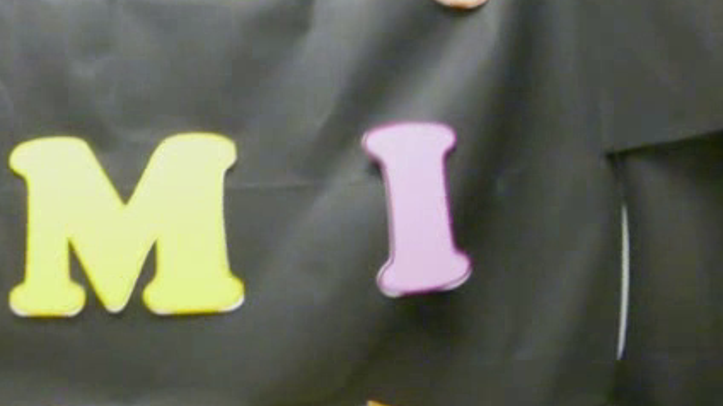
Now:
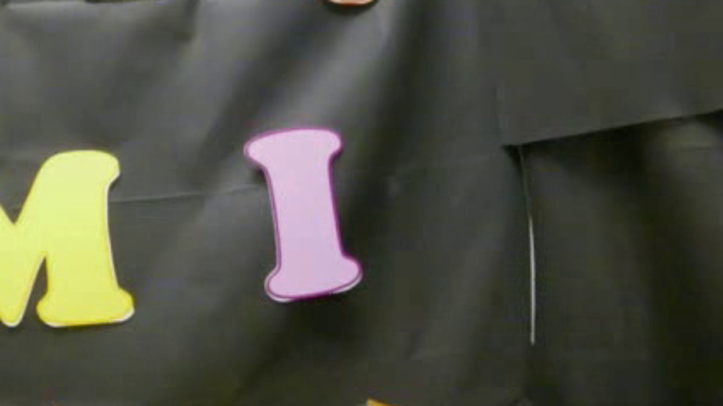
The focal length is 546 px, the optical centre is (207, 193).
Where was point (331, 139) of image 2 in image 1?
[446, 135]
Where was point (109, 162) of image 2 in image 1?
[226, 148]
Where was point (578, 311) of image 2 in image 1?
[667, 315]
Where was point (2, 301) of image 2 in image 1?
[107, 284]
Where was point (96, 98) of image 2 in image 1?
[212, 83]
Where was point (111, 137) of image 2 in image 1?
[228, 122]
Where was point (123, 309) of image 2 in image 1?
[233, 298]
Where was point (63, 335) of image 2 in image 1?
[168, 322]
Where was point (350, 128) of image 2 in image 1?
[461, 126]
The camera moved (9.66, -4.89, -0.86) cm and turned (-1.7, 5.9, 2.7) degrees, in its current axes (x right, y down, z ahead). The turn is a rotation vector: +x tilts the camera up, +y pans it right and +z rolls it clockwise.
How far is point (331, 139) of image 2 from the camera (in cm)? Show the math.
Same point in image 1: (446, 135)
Lens distortion: too large to triangulate
Estimated depth: about 89.7 cm
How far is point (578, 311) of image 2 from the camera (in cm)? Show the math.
Same point in image 1: (667, 315)
Lens distortion: too large to triangulate
Estimated depth: about 80.3 cm
